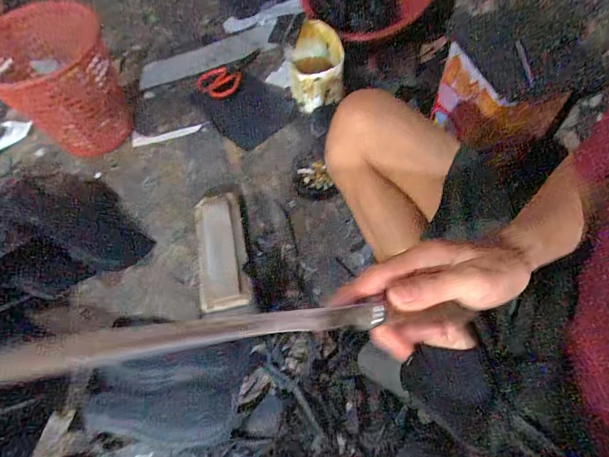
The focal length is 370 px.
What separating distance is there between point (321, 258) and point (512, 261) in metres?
0.457

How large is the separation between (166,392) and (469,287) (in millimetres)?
522

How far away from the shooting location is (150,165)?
0.855m

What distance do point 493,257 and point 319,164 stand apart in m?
0.571

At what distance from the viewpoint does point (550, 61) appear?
0.562 meters

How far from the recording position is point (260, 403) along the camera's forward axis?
1.906 ft

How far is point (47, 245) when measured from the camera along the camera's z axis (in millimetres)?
681

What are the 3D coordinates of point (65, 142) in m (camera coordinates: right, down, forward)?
(-0.552, -0.198, 0.855)

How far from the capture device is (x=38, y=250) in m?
0.668

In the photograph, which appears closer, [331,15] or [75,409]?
[75,409]

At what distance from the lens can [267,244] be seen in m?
0.716

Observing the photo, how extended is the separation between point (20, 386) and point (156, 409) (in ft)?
0.744

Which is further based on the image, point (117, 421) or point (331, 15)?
point (331, 15)

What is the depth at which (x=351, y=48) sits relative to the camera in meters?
0.877

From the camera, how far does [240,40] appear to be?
111.6cm

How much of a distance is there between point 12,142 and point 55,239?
1.347 feet

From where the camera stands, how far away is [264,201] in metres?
0.761

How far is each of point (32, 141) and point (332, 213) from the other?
77.4 cm

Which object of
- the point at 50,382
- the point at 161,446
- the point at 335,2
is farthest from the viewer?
the point at 335,2

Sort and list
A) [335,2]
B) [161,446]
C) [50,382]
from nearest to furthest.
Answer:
[161,446], [50,382], [335,2]

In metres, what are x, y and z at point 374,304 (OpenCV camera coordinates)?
(0.047, 0.051, 0.250)

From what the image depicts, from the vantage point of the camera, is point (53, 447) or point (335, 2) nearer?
point (53, 447)

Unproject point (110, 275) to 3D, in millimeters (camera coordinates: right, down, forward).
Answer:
(-365, 89, 699)
